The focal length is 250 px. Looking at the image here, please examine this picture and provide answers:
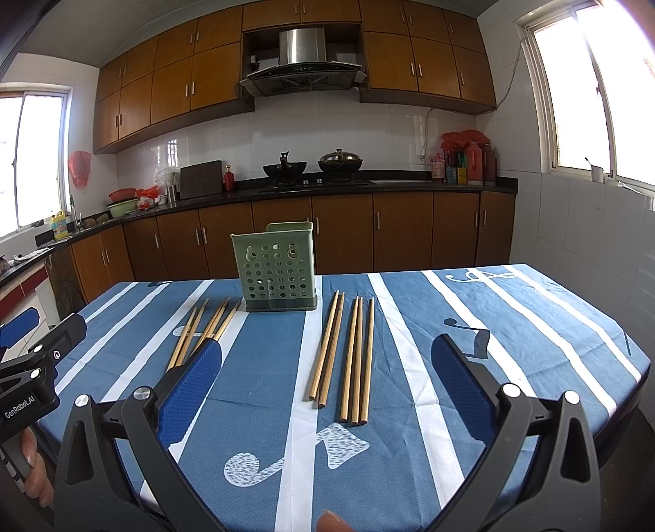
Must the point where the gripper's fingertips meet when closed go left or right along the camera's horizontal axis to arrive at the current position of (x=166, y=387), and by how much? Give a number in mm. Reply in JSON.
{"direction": "left", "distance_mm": 58}

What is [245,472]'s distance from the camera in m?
0.160

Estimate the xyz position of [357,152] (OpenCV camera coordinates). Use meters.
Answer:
(0.254, -0.937, 1.934)

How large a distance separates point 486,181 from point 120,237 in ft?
9.683

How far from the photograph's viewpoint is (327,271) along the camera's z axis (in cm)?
167.5

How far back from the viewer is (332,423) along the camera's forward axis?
218 mm

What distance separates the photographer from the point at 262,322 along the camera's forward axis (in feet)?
1.330

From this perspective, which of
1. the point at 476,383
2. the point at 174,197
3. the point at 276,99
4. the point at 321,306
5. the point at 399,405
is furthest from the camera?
the point at 174,197

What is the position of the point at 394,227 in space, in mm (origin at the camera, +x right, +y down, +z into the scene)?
(430, -248, 1578)

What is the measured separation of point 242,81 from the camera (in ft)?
4.403

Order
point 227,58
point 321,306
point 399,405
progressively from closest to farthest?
1. point 399,405
2. point 321,306
3. point 227,58

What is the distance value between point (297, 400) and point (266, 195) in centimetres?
140.7

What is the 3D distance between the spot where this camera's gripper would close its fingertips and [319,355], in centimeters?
20.5

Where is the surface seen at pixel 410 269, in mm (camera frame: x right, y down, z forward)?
(577, 25, 1683)

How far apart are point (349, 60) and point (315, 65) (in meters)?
0.623

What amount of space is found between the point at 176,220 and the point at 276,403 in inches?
65.90

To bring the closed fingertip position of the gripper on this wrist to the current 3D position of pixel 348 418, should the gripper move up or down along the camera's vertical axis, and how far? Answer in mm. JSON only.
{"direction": "down", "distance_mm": 119}

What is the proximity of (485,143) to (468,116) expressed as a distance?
40.8 cm

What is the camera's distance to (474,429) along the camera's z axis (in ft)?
0.199

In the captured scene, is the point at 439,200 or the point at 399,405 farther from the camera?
the point at 439,200

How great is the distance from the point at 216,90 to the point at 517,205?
2409 millimetres

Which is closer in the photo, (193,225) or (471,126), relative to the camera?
(193,225)

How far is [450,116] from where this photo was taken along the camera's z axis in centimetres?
180.6

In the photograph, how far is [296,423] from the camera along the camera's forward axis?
8.61 inches

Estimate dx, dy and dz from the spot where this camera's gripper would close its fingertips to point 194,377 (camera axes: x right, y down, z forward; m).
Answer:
(-0.054, 0.008, -0.046)

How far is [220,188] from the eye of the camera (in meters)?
1.927

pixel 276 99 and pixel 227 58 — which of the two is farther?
pixel 276 99
